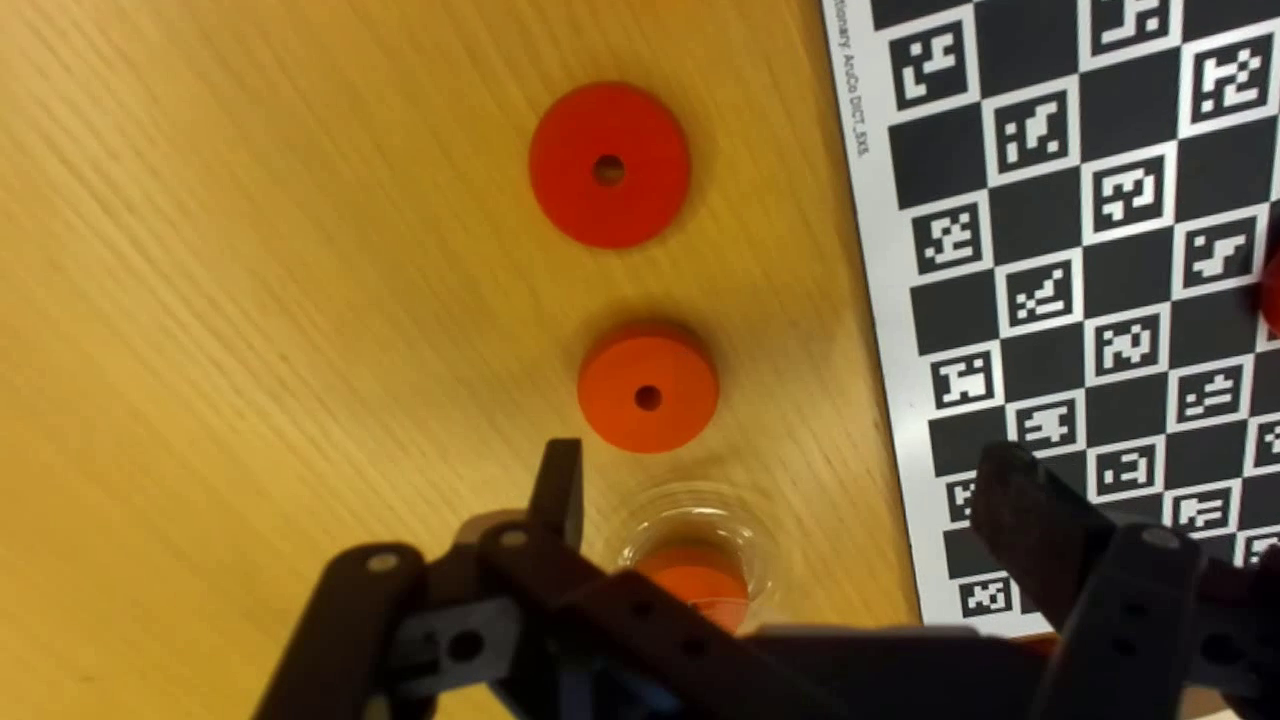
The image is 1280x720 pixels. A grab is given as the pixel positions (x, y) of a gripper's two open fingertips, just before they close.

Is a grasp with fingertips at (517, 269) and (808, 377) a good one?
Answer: No

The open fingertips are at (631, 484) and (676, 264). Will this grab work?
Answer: Yes

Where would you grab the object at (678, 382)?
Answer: [[540, 385], [755, 378]]

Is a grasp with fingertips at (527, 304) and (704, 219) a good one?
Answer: No

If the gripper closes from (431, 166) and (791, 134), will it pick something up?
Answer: Yes

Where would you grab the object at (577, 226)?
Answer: [[485, 144], [734, 180]]

